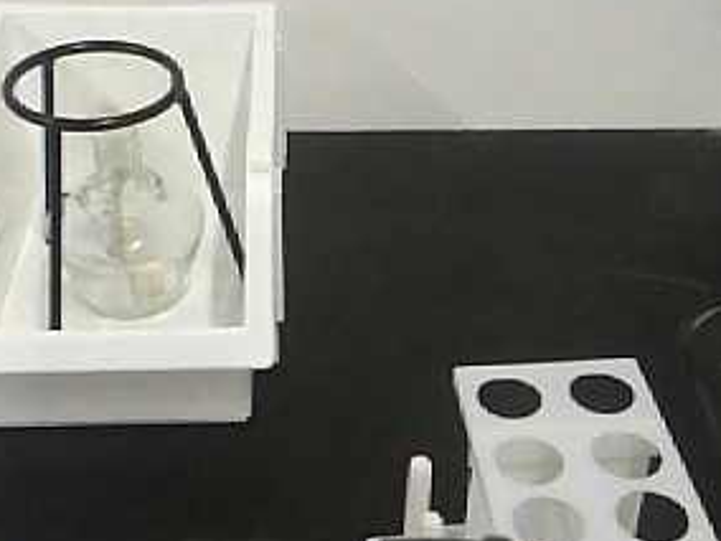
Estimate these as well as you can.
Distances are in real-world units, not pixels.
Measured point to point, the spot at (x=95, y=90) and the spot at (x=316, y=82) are 20 cm apart.
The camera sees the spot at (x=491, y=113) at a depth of 79 cm.
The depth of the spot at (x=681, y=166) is 76 cm.
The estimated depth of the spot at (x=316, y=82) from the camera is 78 cm.
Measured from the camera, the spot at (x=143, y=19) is 68 cm away.
